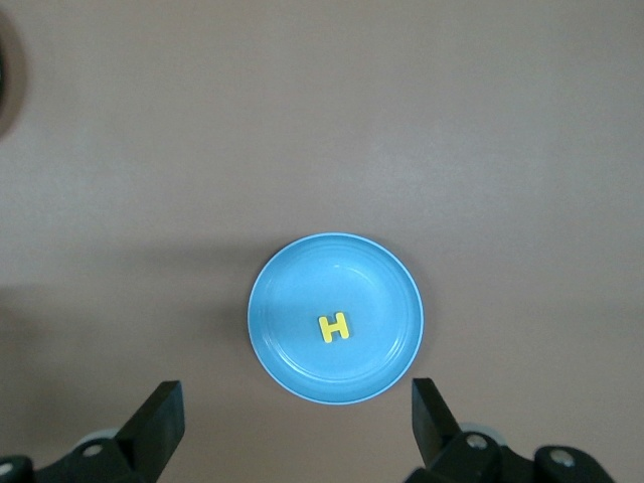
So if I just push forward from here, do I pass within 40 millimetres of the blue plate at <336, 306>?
No.
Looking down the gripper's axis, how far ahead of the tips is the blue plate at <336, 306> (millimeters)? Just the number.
286
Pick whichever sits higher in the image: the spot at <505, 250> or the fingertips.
The spot at <505, 250>.
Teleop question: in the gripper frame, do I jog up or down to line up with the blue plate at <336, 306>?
down
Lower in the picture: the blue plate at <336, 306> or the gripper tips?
The gripper tips.
